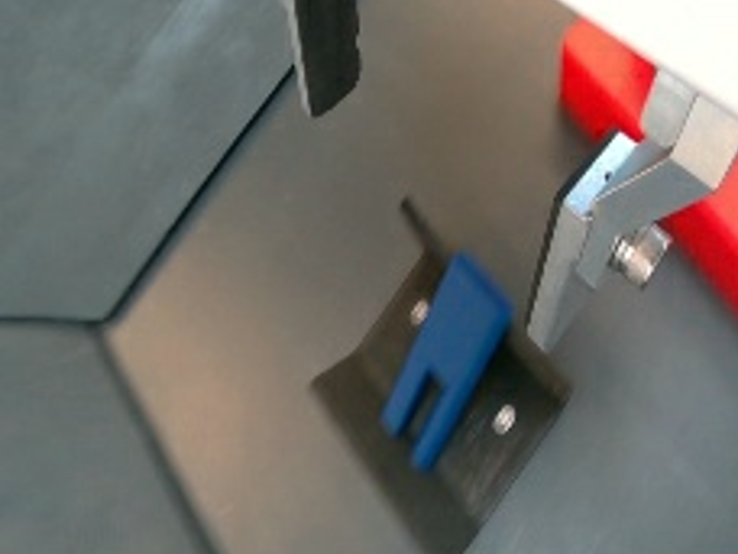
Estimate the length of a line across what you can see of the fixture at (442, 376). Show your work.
Real span ≈ 11.7 cm
Opposite edges: (347, 444), (518, 322)
Span in pixels = √((518 − 347)² + (444 − 322)²) = 210 px
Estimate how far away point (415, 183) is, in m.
0.37
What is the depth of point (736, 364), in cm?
29.5
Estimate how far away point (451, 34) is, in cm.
38.5
